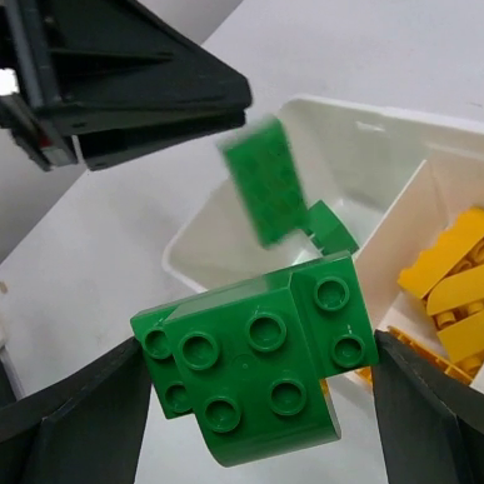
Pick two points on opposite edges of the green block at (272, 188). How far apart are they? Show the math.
Physical size ~ 4.6 cm
Edge pixels: (249, 132), (290, 231)
Size in the image = sqrt((290 - 249)**2 + (231 - 132)**2) = 107 px
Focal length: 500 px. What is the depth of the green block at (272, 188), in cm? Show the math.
Distance from the camera = focal length * physical size / size in the image = 500 * 4.6 / 107 = 21.5 cm
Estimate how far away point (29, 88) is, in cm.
17.0
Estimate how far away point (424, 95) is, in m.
0.392
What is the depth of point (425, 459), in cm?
9.3
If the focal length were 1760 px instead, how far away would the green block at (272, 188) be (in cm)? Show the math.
Distance from the camera = focal length * physical size / size in the image = 1760 * 4.6 / 107 = 75.7 cm
